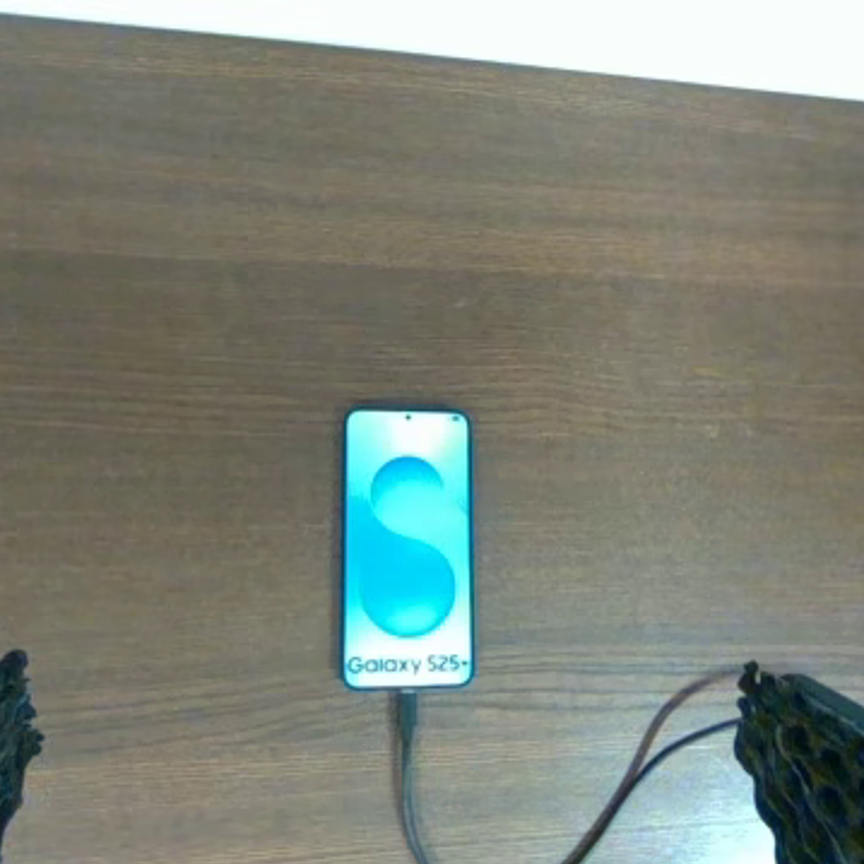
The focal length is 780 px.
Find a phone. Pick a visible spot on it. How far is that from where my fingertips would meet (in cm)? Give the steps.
Where the fingertips would meet: at (395, 711), depth ≈ 9.5 cm
Phone: at (410, 612), depth ≈ 44.1 cm
Forward = object depth - fingertip depth = 44.1 - 9.5 = 34.6 cm
Right of the fingertips ≈ 0.5 cm
Down from the fingertips ≈ 6.6 cm
Distance = √(forward² + right² + down²) = √(34.6² + 0.5² + 6.6²) = 35.2 cm
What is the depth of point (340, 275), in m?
0.476
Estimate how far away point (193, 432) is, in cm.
44.4
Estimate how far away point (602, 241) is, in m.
0.516
